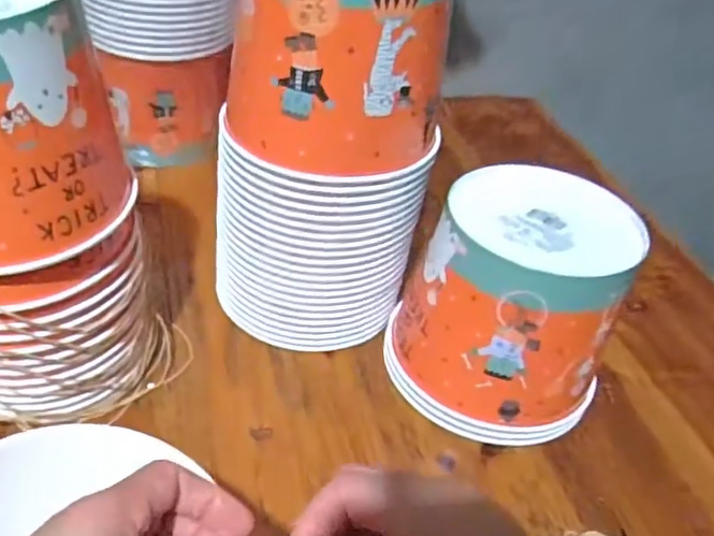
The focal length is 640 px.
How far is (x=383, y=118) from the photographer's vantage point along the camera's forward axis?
16.96 inches

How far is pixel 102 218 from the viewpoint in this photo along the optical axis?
388mm

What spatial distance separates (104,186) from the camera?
38.4 cm

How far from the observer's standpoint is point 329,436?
48.3cm

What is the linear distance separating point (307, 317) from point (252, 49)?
217 mm

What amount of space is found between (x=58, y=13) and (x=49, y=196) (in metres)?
0.10

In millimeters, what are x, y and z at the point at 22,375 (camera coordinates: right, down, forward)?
(-231, 74, 409)

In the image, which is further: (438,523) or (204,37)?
(204,37)

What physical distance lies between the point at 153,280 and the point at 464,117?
0.52 m

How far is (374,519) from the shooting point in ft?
0.79

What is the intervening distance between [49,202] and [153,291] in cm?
22.3

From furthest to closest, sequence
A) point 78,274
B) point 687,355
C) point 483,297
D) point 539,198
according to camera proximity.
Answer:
point 687,355 > point 539,198 > point 483,297 > point 78,274

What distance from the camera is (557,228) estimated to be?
0.48 metres

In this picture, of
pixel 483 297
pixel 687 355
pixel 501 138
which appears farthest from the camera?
pixel 501 138

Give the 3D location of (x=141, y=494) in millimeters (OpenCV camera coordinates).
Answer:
(-80, 84, 224)

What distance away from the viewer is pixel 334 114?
0.42 m

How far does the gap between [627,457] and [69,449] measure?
0.41 m

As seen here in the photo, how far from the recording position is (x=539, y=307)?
0.44 m

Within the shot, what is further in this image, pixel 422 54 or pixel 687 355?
pixel 687 355

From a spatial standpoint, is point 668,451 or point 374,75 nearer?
point 374,75

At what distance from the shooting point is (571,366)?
0.48 metres

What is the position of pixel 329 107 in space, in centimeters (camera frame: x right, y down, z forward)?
(-2.0, -10.0, 41.8)

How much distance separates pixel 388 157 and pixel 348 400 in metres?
0.19
